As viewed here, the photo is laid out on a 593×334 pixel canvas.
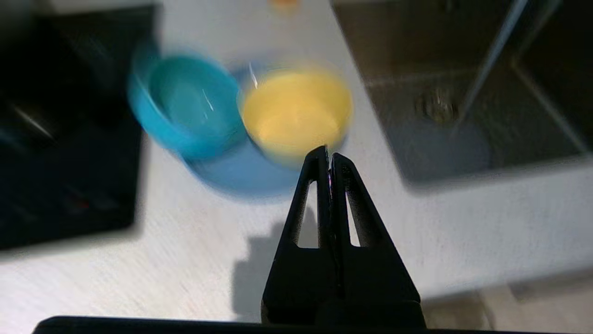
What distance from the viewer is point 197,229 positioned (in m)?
0.312

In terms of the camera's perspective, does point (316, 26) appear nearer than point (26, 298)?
No

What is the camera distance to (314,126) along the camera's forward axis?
356 millimetres

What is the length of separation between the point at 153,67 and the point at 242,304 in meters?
0.245

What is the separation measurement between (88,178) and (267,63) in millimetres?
269

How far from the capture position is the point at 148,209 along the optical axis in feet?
1.057

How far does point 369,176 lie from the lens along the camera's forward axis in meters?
0.343

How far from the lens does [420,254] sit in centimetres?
30.0

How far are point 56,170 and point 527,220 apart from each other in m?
0.527

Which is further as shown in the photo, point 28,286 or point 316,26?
point 316,26

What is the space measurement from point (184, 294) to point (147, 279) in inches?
1.59

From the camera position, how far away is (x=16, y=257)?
29.9cm

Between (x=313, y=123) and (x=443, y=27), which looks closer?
(x=313, y=123)

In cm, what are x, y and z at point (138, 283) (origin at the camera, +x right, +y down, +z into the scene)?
(-15.1, 10.6, 28.7)

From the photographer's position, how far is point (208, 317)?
27.3 cm

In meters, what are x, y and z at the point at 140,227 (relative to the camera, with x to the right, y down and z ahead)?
(-0.163, 0.058, 0.313)

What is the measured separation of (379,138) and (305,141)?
0.093m

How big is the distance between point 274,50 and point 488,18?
458 millimetres

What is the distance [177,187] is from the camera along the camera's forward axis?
33.5 centimetres

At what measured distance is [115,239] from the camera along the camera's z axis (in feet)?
1.007

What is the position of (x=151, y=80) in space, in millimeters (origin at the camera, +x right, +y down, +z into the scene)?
(-146, -92, 300)
